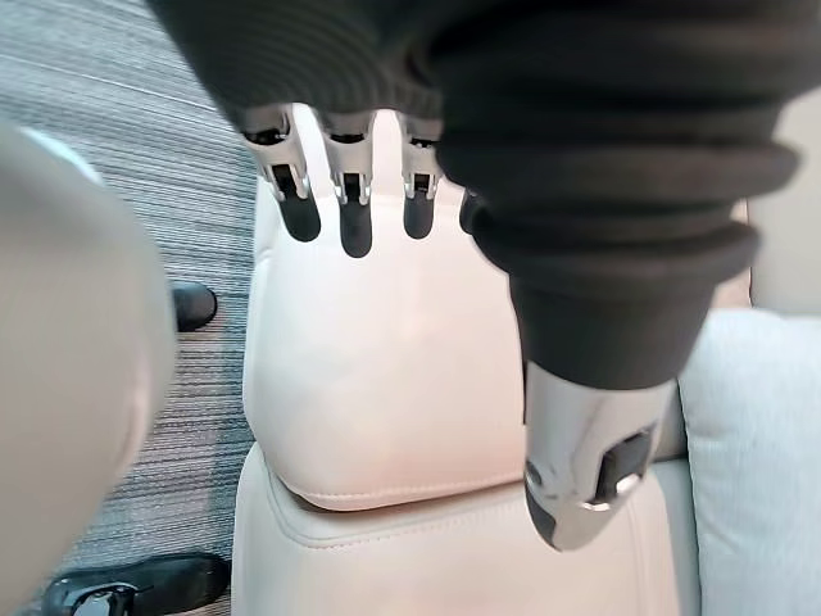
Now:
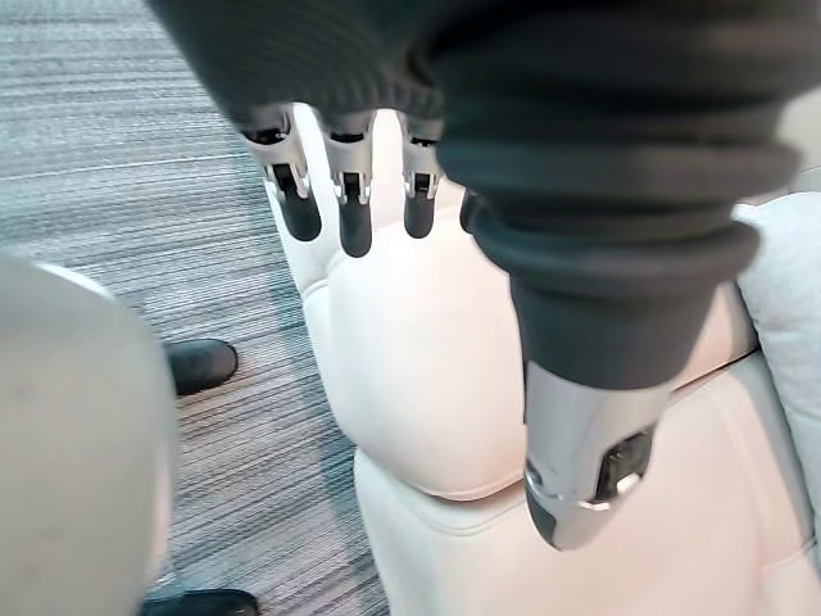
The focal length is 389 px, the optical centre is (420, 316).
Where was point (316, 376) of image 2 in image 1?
[242, 354]
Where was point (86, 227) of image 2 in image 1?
[72, 130]
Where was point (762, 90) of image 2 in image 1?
on the gripper
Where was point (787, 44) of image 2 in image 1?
on the gripper
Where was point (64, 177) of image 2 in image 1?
[71, 78]
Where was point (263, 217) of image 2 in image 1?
[250, 182]
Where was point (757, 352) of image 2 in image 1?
[682, 458]
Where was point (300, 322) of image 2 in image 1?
[247, 294]
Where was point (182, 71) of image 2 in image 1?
hidden
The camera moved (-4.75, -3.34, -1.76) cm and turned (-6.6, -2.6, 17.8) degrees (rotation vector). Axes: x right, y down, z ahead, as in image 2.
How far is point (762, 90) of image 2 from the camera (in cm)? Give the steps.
Same point in image 1: it moves with the camera, so can't triangulate
Estimated depth ~ 4.5 cm
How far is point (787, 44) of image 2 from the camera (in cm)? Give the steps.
Same point in image 1: it moves with the camera, so can't triangulate
Estimated depth ~ 4.2 cm
